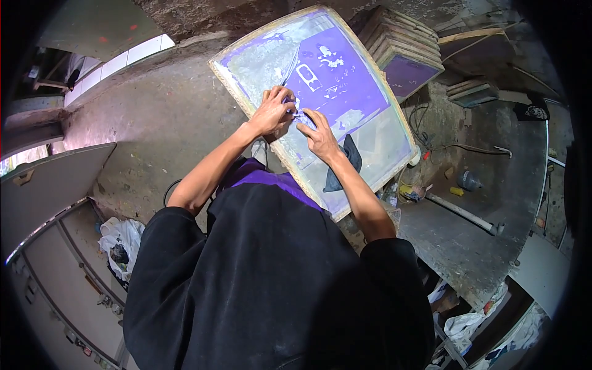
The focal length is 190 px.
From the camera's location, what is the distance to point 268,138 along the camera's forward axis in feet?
1.681

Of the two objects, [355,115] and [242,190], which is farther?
[355,115]

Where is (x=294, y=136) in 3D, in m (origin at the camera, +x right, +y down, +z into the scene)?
(0.015, -0.150, 0.520)

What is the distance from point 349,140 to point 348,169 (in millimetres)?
122

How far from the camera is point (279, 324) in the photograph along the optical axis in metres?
0.148

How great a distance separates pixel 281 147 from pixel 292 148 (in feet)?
0.106

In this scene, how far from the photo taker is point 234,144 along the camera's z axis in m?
0.397

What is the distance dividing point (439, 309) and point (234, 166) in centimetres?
351.3

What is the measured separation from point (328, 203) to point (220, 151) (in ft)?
1.223

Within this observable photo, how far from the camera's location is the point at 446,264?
2.798 ft

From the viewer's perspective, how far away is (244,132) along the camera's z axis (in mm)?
418

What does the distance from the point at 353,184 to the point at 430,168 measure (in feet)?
6.389

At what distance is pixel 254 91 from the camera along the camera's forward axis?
0.461 metres

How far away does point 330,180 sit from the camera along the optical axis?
0.574 metres

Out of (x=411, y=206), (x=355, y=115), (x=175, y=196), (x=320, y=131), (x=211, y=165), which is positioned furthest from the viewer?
(x=411, y=206)

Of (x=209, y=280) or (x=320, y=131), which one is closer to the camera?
(x=209, y=280)

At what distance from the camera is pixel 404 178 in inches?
66.75

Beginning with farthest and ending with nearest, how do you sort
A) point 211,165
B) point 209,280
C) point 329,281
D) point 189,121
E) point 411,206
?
point 411,206
point 189,121
point 211,165
point 329,281
point 209,280

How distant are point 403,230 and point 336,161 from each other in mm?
1267

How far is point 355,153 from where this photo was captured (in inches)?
21.67

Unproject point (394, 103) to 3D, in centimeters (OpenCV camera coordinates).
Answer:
(36.2, -29.9, 53.0)

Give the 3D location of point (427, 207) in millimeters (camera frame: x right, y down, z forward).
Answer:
(1434, 175, 1592)
